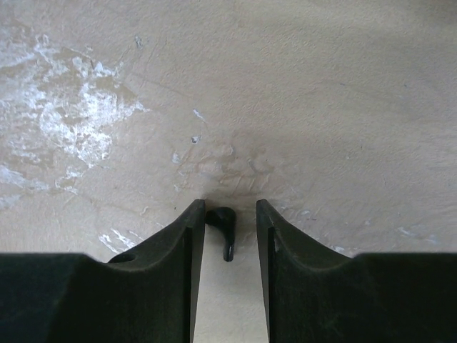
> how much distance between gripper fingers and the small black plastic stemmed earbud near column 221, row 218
0.4 in
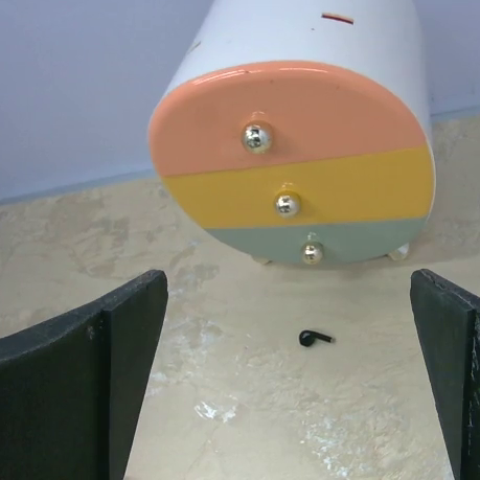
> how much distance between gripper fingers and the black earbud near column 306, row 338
10.8 in
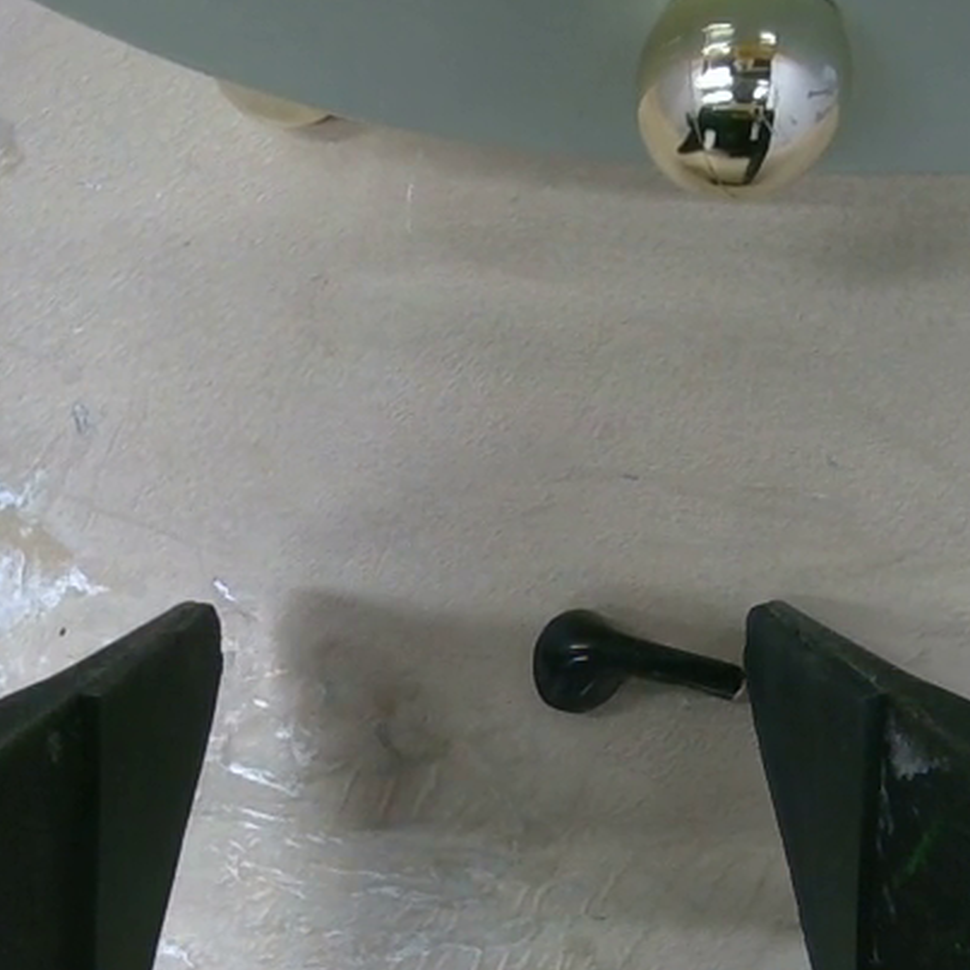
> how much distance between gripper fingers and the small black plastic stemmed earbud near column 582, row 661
0.7 in
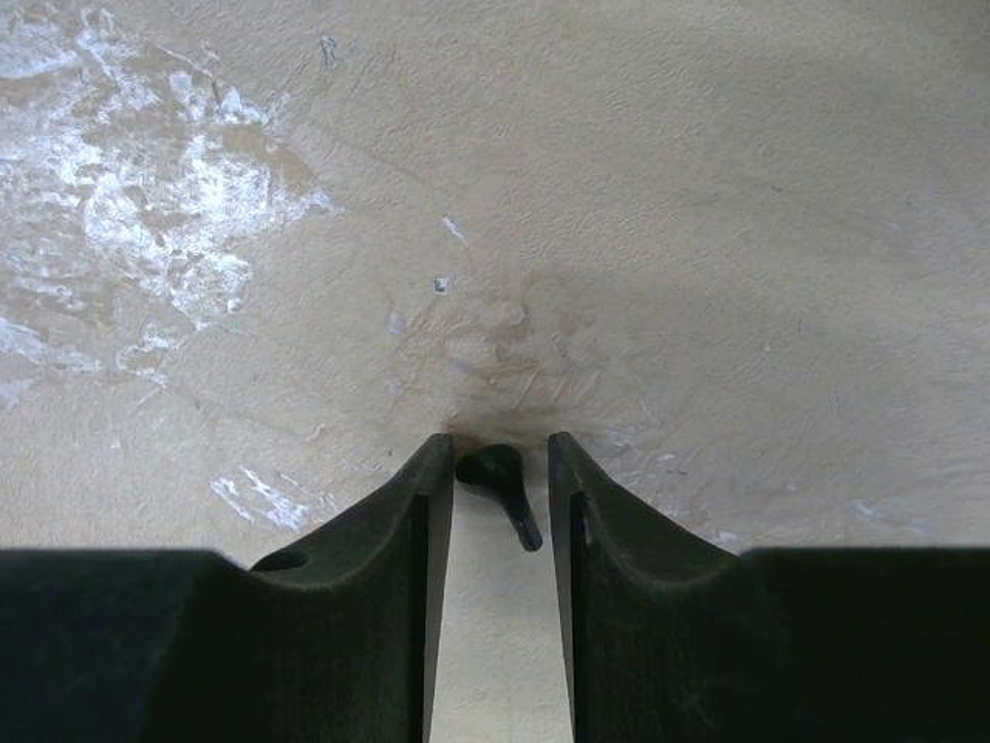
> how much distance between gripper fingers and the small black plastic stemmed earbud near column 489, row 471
0.3 in
